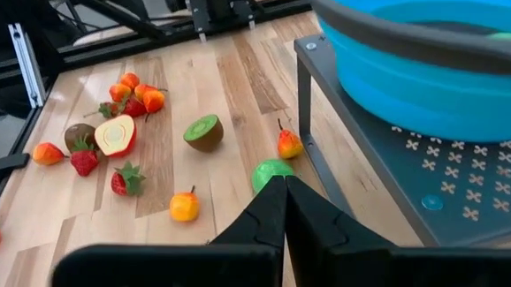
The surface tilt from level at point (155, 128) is 0 deg.
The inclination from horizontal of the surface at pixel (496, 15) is 89 deg.
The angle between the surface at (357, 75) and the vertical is 20 deg.
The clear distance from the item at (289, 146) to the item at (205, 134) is 7 centimeters.
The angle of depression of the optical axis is 46 deg.
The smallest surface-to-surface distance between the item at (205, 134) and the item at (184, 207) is 5 centimeters.
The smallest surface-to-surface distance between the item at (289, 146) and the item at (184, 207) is 11 centimeters.
